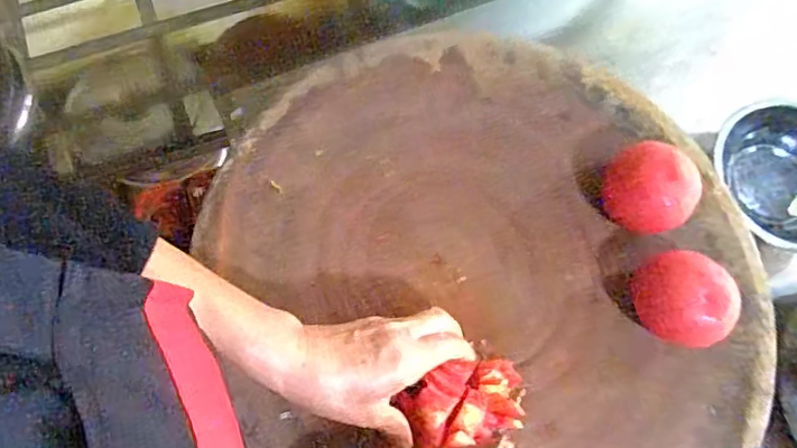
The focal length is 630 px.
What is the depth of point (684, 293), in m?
0.465
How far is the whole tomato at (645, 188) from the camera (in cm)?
51.7
